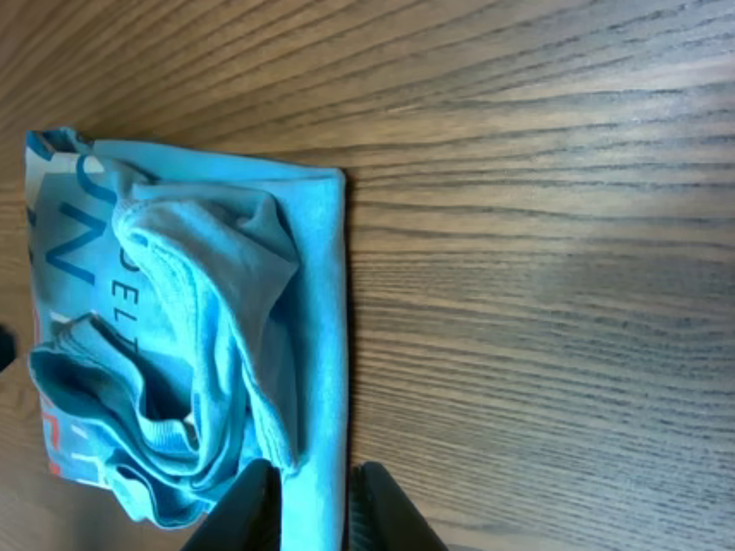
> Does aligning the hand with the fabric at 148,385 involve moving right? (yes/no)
No
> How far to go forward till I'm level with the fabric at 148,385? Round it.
0.16 m forward.
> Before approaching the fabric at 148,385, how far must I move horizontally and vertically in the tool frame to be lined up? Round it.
0.08 m left and 0.09 m down.
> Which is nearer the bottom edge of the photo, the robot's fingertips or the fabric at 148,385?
The robot's fingertips.
